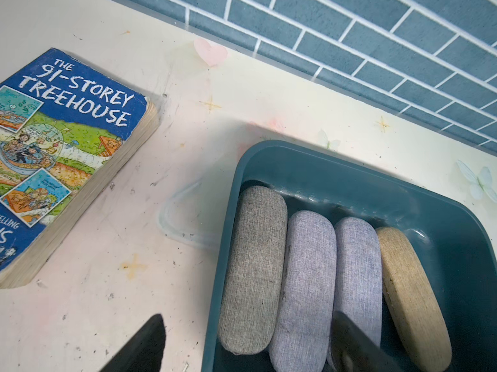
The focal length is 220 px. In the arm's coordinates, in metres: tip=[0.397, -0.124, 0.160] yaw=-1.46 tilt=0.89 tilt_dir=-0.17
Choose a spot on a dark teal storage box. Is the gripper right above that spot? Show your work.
Dark teal storage box: at (330, 163)
Spot straight below the gripper: (214, 300)
Error right in the image ≈ 0.126 m
Error up in the image ≈ 0.130 m
Image right, in the arm's axes = (cos(yaw), sin(yaw)) = (cos(-1.46), sin(-1.46)) = (0.111, -0.994)
Image up, in the arm's axes = (-sin(yaw), cos(yaw)) = (0.994, 0.111)
Move = error right × image right + error up × image up = 0.126 × (0.111, -0.994) + 0.130 × (0.994, 0.111) = (0.143, -0.111) m
New position = tip + move = (0.397, -0.124) + (0.143, -0.111) = (0.540, -0.235) m
Length of the move = √(0.143² + (-0.111)²) = 0.181 m
Lined up (within 0.02 m)? 0.181 ≥ 0.02, so no
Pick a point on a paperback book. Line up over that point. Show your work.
Paperback book: at (39, 160)
Spot straight below the gripper: (214, 300)
Error right in the image ≈ -0.158 m
Error up in the image ≈ 0.110 m
Image right, in the arm's axes = (cos(yaw), sin(yaw)) = (cos(-1.46), sin(-1.46)) = (0.111, -0.994)
Image up, in the arm's axes = (-sin(yaw), cos(yaw)) = (0.994, 0.111)
Move = error right × image right + error up × image up = -0.158 × (0.111, -0.994) + 0.110 × (0.994, 0.111) = (0.092, 0.169) m
New position = tip + move = (0.397, -0.124) + (0.092, 0.169) = (0.489, 0.045) m
Length of the move = √(0.092² + 0.169²) = 0.192 m
Already lined up (within 0.02 m)? 0.192 ≥ 0.02, so no
